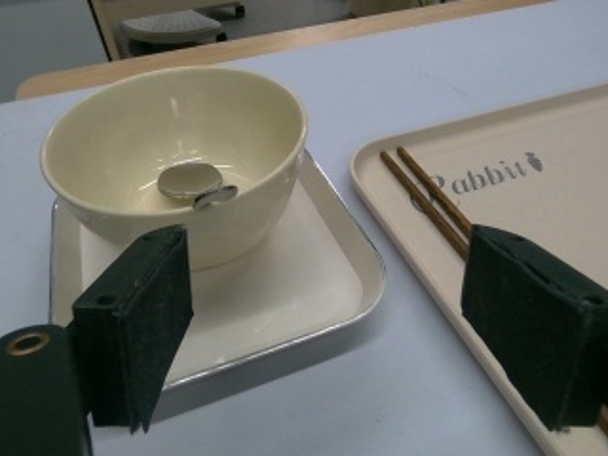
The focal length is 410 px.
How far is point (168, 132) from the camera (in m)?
0.240
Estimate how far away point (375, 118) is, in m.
0.310
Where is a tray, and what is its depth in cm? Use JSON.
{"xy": [561, 168], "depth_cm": 26.2}
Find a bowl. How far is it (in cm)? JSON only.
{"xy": [215, 116], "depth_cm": 24.0}
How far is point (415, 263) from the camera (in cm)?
20.4
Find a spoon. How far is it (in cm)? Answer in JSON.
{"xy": [190, 181], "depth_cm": 23.2}
